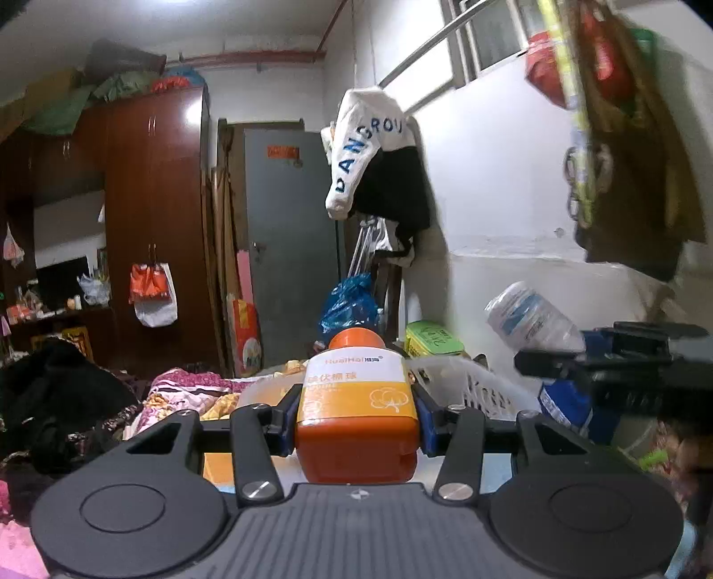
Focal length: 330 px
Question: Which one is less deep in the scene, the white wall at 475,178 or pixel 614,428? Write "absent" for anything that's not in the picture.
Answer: pixel 614,428

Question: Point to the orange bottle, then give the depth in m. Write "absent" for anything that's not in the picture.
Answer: 357,414, 0.1m

